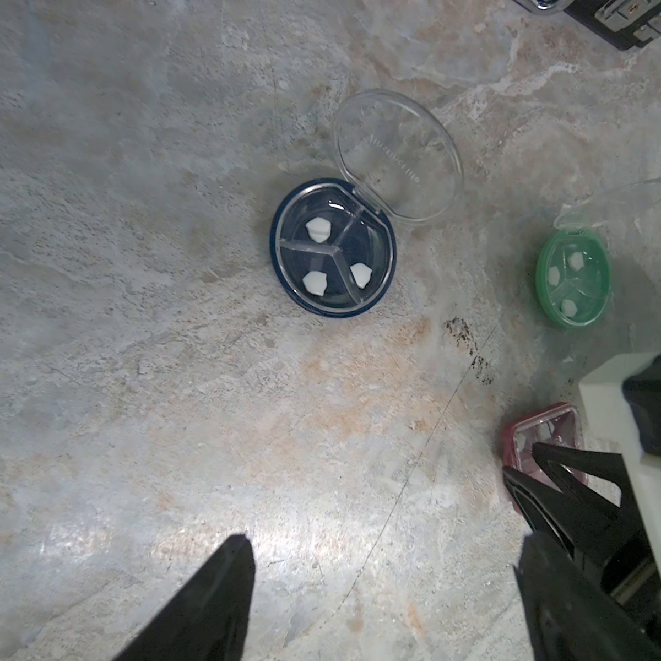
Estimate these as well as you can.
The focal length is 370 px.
### Gripper needs to face the dark blue round pillbox at (333,246). What's the shift across and up/down (mm)? Just the number. Count right and down as positive.
[-32, -33]

### Lateral offset direction of the green round pillbox at (573,279) relative to the TCP: left or right?
right

### Can you tell how far the dark blue round pillbox at (333,246) is from the camera (mm)? Just the number.
222

### Is the gripper going to be short of the green round pillbox at (573,279) even after moving 410 millimetres in the direction it points? Reply YES or NO.
NO.

